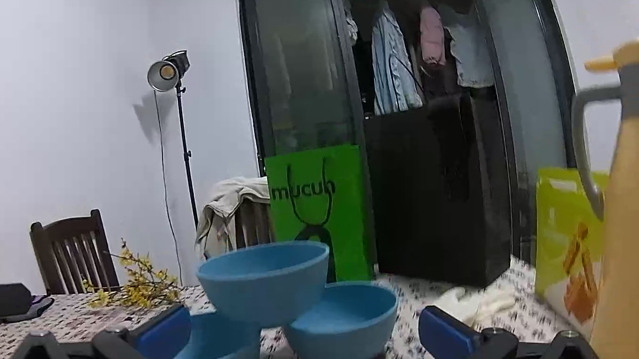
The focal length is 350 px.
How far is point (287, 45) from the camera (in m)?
2.105
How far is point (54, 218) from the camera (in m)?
1.093
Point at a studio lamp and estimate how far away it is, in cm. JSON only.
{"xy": [165, 74], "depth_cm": 171.3}
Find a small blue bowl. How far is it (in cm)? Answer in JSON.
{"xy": [316, 339], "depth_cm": 35.4}
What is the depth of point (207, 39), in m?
1.991
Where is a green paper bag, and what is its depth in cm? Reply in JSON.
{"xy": [316, 190], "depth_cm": 65.6}
